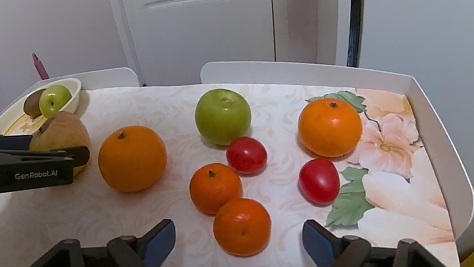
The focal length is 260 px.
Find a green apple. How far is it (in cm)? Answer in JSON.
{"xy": [222, 115], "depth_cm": 22.5}
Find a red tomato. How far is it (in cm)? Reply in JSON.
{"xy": [246, 153], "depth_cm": 21.1}
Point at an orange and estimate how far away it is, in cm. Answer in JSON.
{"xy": [132, 157], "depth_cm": 19.4}
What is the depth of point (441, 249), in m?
0.14
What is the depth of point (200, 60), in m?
1.26
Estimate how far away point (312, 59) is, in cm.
111.8
